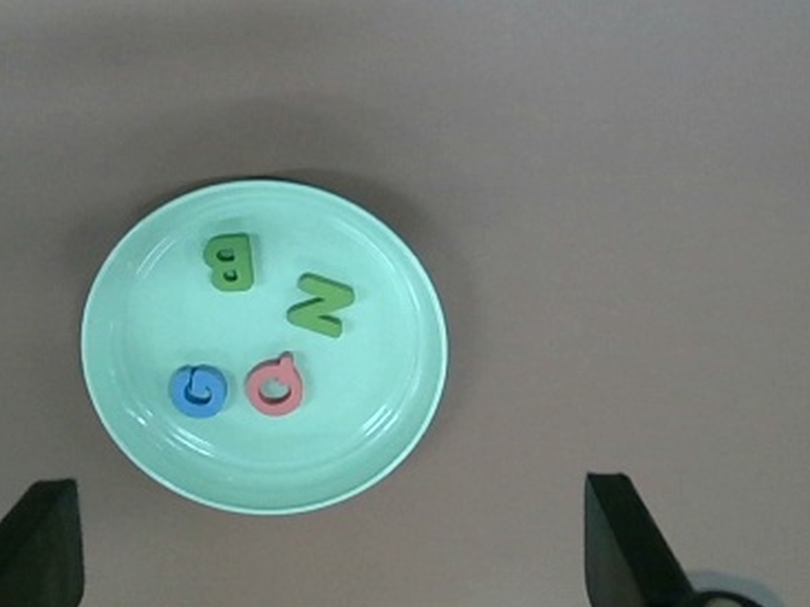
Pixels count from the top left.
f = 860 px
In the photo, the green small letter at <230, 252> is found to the left of the gripper.
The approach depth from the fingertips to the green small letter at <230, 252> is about thirty-one centimetres.
